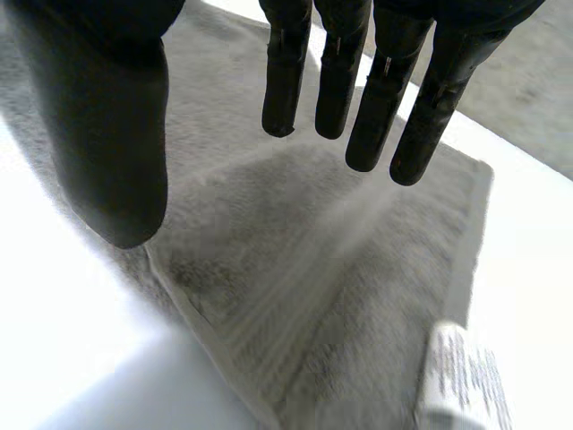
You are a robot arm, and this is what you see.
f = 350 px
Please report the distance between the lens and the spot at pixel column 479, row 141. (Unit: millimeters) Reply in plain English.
533 mm, roughly.

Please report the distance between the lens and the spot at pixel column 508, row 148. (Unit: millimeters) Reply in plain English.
565 mm, roughly.

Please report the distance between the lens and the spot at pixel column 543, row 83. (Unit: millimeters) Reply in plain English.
547 mm, roughly.

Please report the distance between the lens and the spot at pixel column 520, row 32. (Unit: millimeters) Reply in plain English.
547 mm, roughly.

